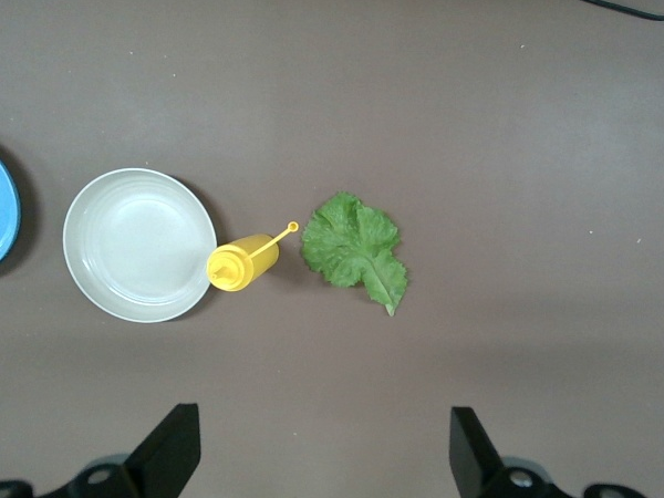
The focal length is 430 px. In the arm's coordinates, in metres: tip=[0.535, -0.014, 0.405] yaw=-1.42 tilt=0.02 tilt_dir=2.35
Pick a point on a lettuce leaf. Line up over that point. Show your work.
Lettuce leaf: at (350, 237)
Going straight down, the gripper lands at: (351, 268)
Offset right in the image ≈ -0.001 m
Offset up in the image ≈ 0.039 m
Image right, in the arm's axes = (cos(yaw), sin(yaw)) = (cos(-1.42), sin(-1.42)) = (0.150, -0.989)
Image up, in the arm's axes = (-sin(yaw), cos(yaw)) = (0.989, 0.150)
Move = offset right * image right + offset up * image up = -0.001 * (0.150, -0.989) + 0.039 * (0.989, 0.150) = (0.038, 0.007) m
Target = tip + move = (0.535, -0.014) + (0.038, 0.007) = (0.573, -0.007) m
Length of the move = sqrt(0.038^2 + 0.007^2) = 0.039 m
Lined up before moving (within 0.02 m)? 0.039 >= 0.02, so no
